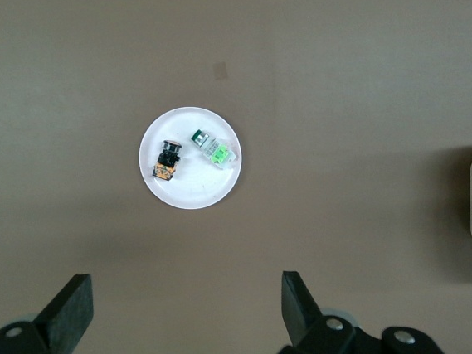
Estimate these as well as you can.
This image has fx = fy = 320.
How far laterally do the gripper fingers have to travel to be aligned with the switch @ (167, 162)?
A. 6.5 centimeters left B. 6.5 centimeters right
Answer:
A
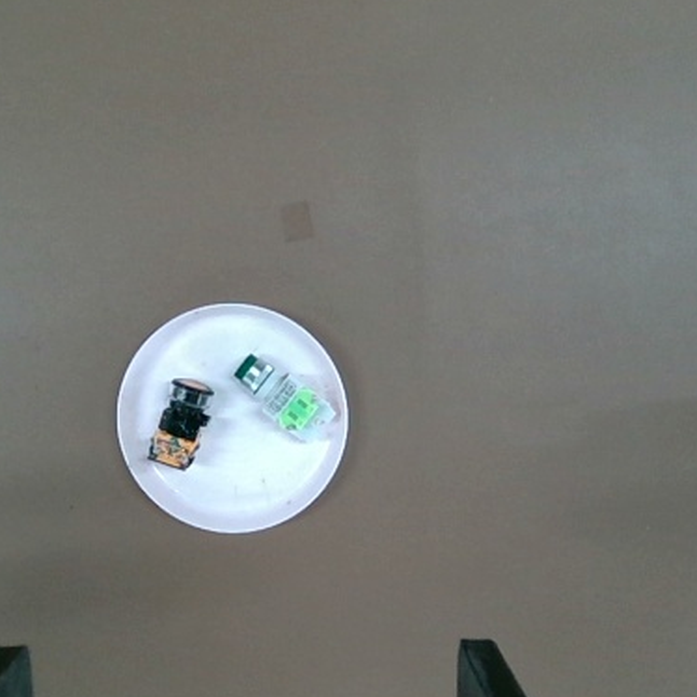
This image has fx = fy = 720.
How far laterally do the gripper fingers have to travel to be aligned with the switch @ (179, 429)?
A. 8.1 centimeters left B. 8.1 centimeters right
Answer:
A
